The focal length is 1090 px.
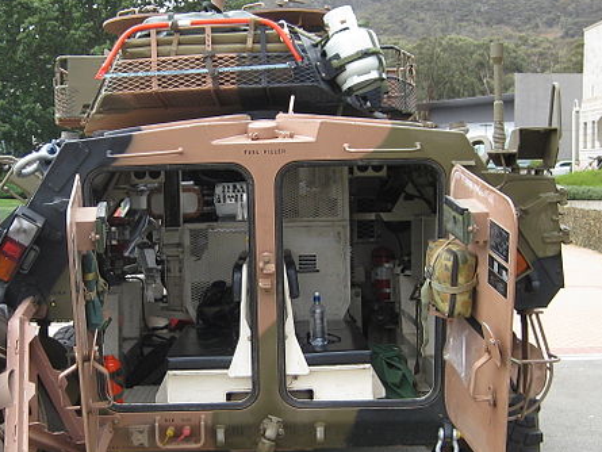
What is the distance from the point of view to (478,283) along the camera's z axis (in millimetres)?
4531

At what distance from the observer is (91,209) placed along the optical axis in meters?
4.45

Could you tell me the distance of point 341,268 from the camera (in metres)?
6.20

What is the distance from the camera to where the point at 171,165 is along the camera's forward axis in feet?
15.9

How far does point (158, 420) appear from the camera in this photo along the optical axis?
194 inches

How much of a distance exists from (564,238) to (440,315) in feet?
3.18

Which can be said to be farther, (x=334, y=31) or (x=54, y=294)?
(x=334, y=31)

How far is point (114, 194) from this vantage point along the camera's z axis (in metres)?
5.94

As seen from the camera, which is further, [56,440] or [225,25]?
[225,25]

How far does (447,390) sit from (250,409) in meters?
0.90

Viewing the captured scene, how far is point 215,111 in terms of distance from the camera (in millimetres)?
6057

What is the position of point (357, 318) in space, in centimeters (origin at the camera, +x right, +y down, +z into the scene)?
(35, 58, 685)

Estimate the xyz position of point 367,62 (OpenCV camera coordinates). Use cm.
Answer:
(36, -88, 602)

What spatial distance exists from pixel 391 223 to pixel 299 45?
1314mm

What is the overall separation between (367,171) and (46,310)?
6.86 feet

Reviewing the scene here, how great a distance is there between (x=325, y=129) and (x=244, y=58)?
1.17 m

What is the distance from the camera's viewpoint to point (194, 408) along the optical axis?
16.3ft

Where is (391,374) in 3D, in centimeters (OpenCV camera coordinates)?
(47, 77, 569)

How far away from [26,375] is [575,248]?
20813mm

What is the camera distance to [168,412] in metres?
4.94

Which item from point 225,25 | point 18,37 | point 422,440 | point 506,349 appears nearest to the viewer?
point 506,349

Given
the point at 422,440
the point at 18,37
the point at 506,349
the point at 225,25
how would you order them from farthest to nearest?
the point at 18,37 > the point at 225,25 > the point at 422,440 > the point at 506,349
